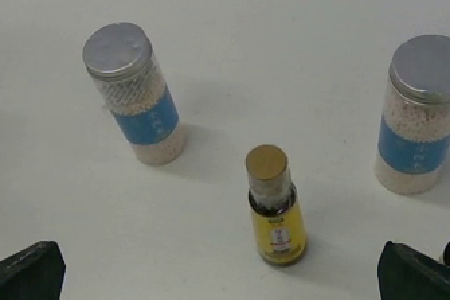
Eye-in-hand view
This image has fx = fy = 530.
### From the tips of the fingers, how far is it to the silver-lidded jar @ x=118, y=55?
0.322 m

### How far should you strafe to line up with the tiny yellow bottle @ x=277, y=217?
0.043 m to the right

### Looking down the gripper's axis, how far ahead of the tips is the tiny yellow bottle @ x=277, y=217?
0.154 m

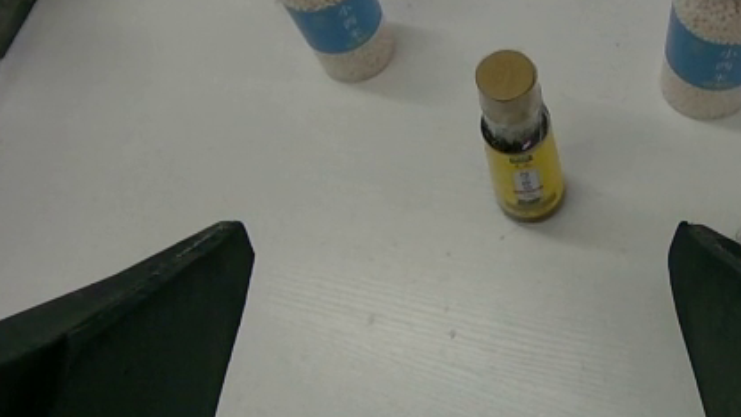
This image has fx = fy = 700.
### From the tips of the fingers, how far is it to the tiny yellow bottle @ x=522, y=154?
0.217 m

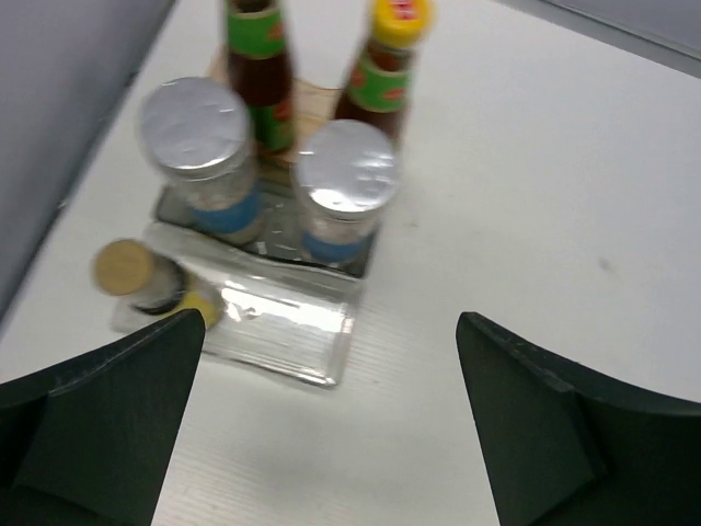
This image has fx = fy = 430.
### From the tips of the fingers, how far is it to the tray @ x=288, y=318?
0.221 m

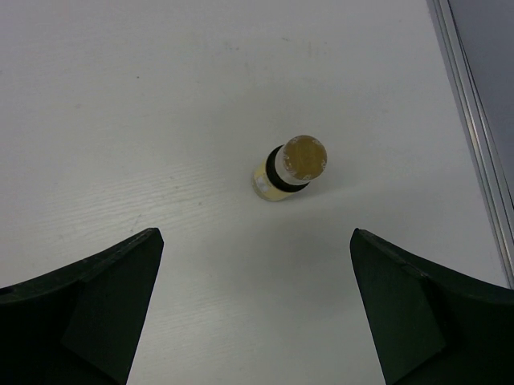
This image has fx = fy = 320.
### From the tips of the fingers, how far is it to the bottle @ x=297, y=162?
0.059 m

